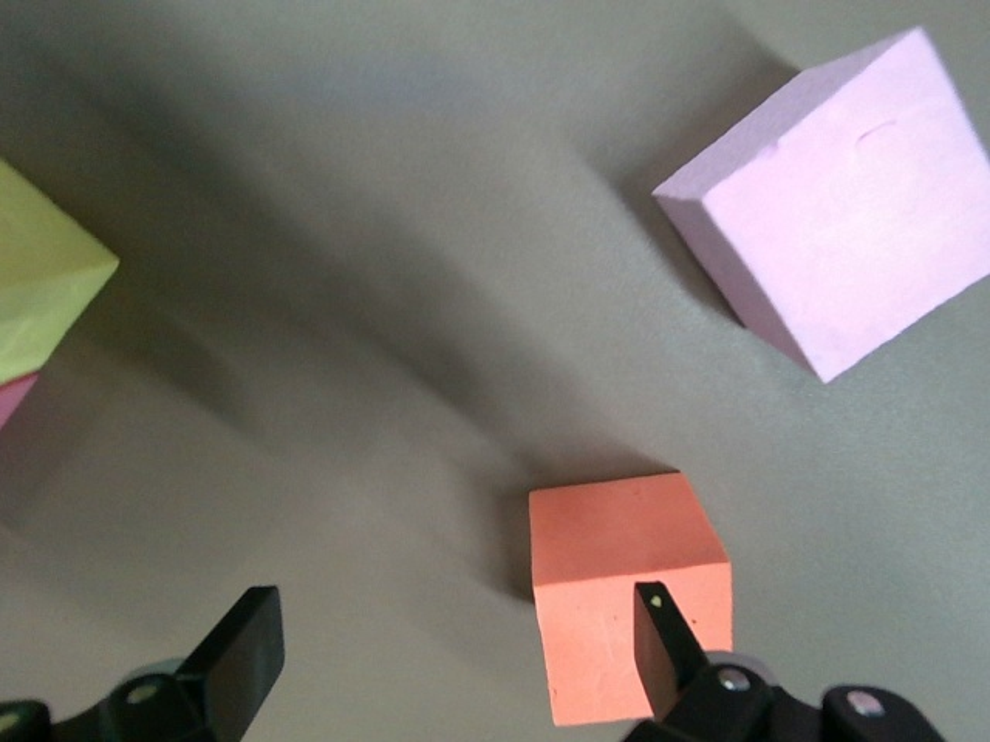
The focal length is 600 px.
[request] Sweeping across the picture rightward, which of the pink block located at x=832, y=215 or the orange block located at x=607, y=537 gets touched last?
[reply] the pink block
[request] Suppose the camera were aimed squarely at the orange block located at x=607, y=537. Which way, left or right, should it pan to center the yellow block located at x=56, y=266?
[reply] left
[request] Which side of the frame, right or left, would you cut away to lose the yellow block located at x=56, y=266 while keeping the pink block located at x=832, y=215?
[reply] left
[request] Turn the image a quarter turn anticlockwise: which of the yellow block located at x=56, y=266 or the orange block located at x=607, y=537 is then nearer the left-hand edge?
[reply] the yellow block
